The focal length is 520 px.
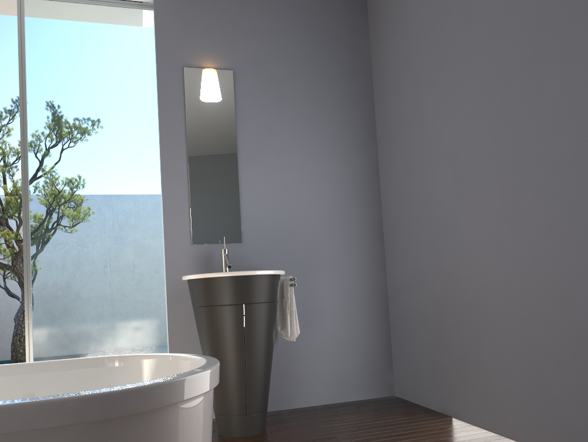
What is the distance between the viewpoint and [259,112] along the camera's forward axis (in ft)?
12.9

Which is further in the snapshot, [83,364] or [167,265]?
[167,265]

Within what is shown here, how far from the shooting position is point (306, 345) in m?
3.76

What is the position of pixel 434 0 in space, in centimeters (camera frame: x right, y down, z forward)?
(88, -138, 338)

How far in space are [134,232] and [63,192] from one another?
1.76 ft

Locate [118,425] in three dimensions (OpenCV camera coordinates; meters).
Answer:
(-0.41, 0.48, 1.18)

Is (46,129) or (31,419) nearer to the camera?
(31,419)

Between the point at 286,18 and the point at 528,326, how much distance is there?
9.35 feet

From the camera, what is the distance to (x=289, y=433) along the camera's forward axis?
3016 millimetres

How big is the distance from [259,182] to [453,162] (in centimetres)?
139

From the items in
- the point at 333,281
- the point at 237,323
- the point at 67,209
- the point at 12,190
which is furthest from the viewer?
the point at 12,190

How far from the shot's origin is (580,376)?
2.26m

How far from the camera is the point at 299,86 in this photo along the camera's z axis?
4.05 metres

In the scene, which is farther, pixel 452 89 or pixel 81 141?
pixel 81 141

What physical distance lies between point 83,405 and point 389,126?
3.27m

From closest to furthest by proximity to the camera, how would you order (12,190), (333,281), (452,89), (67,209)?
(452,89) < (67,209) < (333,281) < (12,190)

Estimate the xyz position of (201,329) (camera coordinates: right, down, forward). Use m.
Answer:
(-0.55, 0.65, 3.08)

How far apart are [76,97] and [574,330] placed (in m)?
3.36

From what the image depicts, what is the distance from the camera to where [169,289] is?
354 centimetres

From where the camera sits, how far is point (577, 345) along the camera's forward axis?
2274 millimetres

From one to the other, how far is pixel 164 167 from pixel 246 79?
906 millimetres

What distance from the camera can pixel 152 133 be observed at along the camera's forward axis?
379 centimetres

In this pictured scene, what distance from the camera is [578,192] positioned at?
2.28 m
